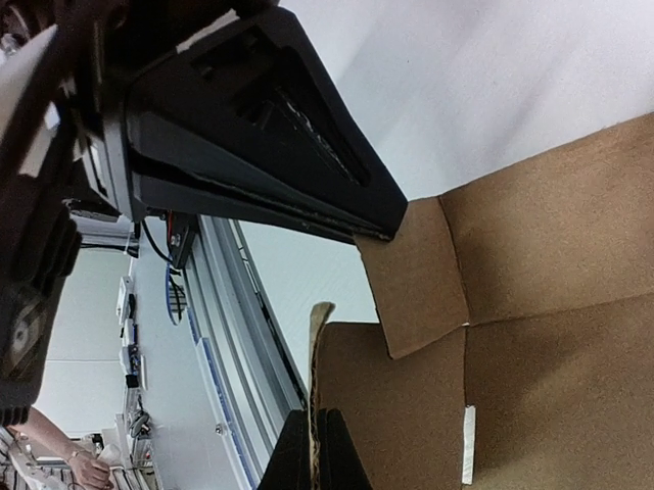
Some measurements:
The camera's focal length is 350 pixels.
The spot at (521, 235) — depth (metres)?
0.103 metres
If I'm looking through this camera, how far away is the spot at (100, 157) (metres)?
0.090 metres
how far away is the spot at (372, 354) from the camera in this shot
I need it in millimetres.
105 millimetres
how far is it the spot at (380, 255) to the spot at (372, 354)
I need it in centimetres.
3.1 centimetres
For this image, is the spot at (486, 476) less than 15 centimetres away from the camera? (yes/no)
yes
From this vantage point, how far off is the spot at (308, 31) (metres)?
0.224 metres
